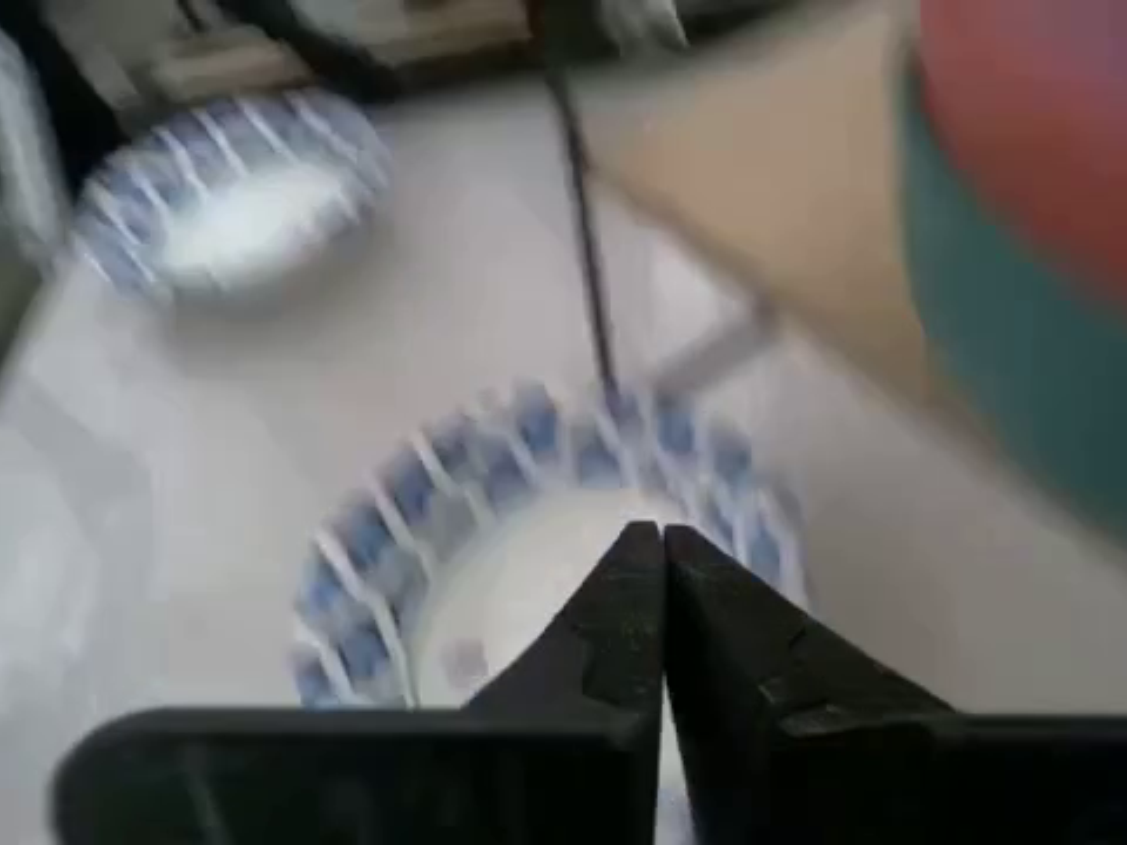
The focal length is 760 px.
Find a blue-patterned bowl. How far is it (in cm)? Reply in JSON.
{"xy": [250, 179], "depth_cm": 52.9}
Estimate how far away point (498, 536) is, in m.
0.32
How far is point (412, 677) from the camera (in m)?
0.29
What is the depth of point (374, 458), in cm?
36.9
